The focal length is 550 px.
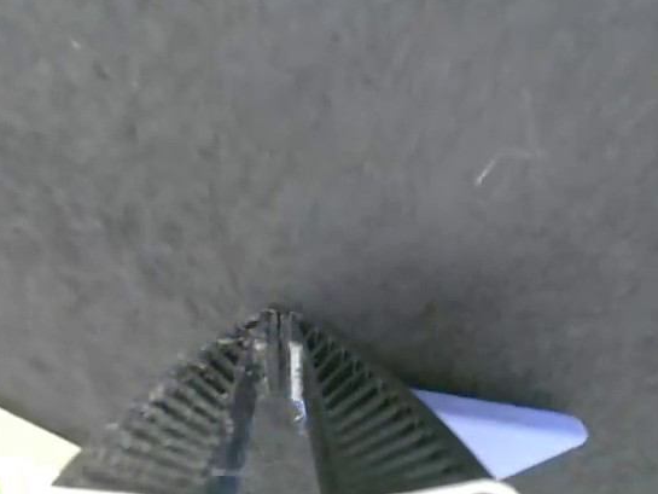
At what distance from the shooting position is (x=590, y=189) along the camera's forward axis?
0.109 m

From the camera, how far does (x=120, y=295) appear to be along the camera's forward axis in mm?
116

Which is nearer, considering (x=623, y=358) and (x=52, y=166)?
(x=52, y=166)

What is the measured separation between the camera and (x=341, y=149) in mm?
104

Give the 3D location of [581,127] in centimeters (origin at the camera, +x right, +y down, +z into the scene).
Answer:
(4.7, -2.2, 10.4)

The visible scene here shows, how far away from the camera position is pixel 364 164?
106 mm

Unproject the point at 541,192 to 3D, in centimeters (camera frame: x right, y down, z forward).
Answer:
(4.1, -1.1, 10.9)

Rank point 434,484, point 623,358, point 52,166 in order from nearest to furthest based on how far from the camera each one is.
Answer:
1. point 434,484
2. point 52,166
3. point 623,358

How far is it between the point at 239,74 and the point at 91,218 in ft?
0.136

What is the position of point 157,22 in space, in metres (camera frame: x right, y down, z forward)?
(-0.030, -0.039, 0.095)

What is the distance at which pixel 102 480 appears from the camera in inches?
3.19

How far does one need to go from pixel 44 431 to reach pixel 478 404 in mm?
101

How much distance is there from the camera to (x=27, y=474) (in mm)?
133

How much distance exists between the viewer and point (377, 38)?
0.097 m

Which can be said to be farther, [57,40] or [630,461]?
[630,461]

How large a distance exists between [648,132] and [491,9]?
0.126 ft

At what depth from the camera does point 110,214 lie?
108mm

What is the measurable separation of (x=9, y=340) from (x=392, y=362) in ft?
0.280

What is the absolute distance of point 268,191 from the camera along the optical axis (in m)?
0.107

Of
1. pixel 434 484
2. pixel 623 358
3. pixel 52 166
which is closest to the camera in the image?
pixel 434 484

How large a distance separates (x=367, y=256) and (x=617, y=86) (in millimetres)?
55

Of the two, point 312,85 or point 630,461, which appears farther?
point 630,461

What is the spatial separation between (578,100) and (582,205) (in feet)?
0.068
